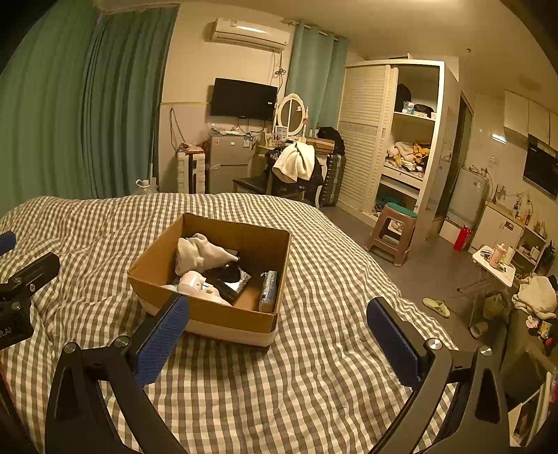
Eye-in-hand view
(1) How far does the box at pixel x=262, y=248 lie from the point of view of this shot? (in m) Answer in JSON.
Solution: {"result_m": 0.41}
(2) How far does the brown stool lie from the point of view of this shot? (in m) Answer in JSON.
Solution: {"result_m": 1.69}
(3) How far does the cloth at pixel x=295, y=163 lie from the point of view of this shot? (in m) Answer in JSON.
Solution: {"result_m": 1.38}
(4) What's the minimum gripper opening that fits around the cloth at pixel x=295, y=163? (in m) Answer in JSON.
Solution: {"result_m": 0.24}
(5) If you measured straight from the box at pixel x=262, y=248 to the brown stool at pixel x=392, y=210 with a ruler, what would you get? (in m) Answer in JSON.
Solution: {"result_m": 1.65}
